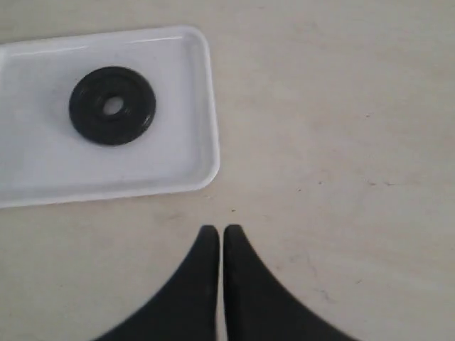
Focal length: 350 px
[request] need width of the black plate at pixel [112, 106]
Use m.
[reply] 0.091 m
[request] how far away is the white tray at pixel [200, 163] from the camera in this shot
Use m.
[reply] 0.361 m
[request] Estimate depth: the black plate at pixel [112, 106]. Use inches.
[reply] 15.1 in
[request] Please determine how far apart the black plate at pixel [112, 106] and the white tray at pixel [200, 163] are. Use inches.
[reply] 4.6 in
